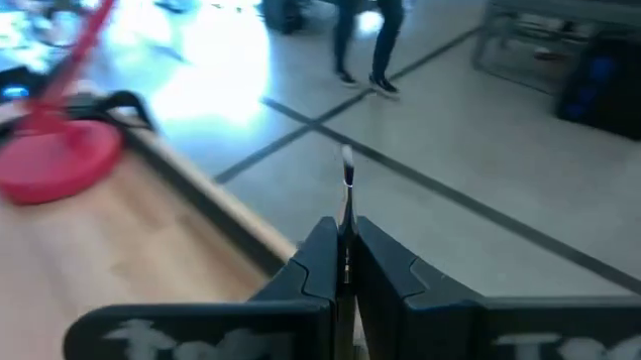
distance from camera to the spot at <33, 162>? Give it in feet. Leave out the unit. 1.3
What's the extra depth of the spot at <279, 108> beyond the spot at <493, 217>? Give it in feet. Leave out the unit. 2.4
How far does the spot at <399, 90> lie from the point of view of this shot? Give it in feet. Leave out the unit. 7.6
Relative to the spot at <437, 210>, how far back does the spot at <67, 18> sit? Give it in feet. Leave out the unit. 4.6
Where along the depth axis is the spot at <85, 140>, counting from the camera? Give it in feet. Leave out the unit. 1.4
